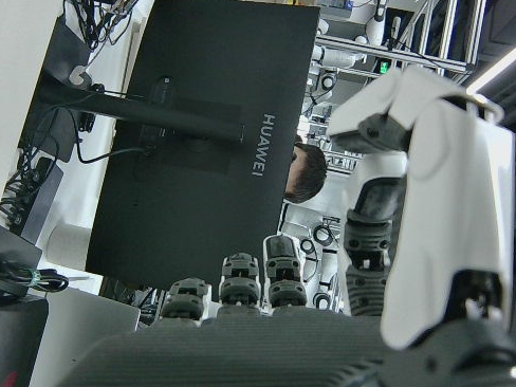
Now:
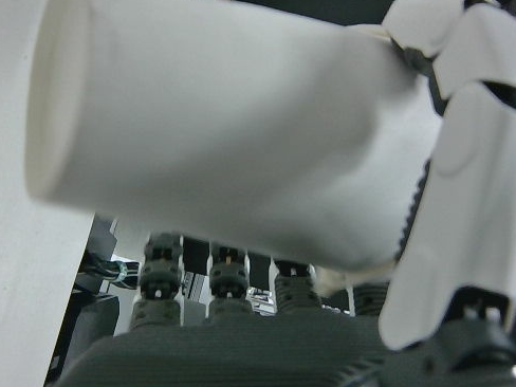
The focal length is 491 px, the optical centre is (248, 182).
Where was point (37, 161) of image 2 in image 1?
out of view
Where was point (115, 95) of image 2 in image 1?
out of view
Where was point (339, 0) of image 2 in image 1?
[229, 42]
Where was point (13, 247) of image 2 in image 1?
out of view
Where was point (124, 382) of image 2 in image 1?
on the gripper
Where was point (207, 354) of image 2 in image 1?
on the gripper
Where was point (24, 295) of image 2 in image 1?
out of view
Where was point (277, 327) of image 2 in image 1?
on the gripper
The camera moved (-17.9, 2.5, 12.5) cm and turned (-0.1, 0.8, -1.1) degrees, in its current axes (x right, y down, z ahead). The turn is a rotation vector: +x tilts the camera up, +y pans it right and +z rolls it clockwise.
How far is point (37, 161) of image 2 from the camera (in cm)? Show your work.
Match in image 1: out of view, so can't triangulate
Depth ~ 12.8 cm
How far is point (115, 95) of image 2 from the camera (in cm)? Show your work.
Match in image 1: out of view, so can't triangulate
Depth ~ 12.8 cm
